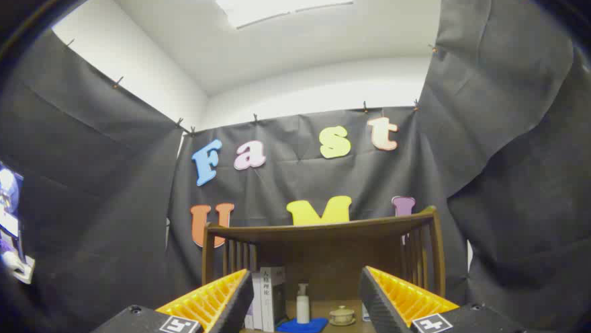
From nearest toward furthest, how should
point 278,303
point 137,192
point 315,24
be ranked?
point 278,303 → point 137,192 → point 315,24

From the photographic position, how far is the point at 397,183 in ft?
3.517

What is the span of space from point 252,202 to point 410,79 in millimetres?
2062

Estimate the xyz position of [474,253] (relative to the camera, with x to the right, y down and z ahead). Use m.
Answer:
(0.879, 0.469, 0.697)

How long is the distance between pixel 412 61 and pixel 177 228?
298.4 centimetres

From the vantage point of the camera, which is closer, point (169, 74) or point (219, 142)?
point (219, 142)

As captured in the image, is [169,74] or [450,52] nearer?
[450,52]

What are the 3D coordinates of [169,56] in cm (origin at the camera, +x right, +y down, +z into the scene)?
(-148.3, -150.8, 185.5)

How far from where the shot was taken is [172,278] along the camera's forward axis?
0.978 meters

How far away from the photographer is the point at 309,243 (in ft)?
2.426

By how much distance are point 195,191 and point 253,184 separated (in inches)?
16.04

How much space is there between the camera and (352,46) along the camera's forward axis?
2020 millimetres

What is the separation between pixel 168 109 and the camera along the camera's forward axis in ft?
6.249

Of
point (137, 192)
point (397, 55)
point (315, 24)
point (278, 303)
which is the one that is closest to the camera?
point (278, 303)

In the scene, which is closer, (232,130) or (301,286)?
(301,286)

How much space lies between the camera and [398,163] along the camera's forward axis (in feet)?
3.721

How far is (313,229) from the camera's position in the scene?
450 millimetres

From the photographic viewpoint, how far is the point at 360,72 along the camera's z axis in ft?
6.825

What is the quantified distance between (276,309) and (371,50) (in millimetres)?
2731

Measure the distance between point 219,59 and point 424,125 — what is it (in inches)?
88.56

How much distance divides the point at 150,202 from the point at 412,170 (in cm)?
152.5

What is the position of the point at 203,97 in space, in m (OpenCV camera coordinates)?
(-1.197, -1.042, 2.484)

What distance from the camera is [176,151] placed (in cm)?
136.0
